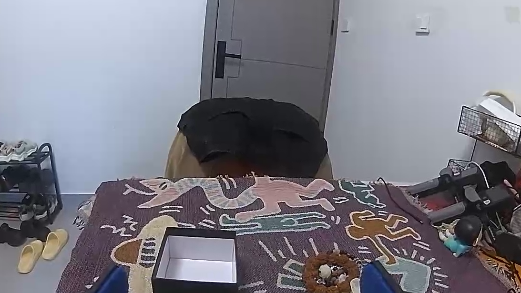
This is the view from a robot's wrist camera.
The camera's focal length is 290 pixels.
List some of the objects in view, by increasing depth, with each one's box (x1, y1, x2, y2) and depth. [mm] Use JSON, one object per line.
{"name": "black jacket", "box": [178, 98, 327, 178], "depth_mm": 911}
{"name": "yellow slipper", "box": [18, 239, 44, 274], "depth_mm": 1306}
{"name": "yellow slipper", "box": [42, 229, 69, 260], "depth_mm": 1458}

